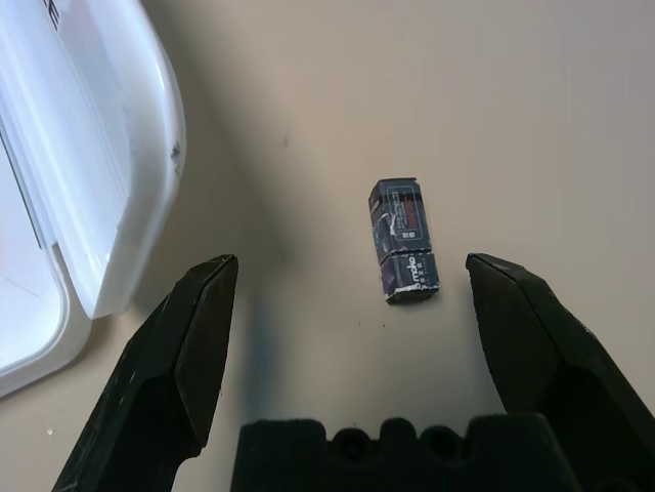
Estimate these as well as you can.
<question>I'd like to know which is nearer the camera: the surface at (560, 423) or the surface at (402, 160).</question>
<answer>The surface at (560, 423).</answer>
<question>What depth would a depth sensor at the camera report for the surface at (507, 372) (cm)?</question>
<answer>9.6cm.</answer>
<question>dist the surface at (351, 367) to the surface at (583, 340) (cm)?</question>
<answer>7.0cm.</answer>
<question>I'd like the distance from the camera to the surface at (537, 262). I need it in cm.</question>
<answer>14.7cm.</answer>
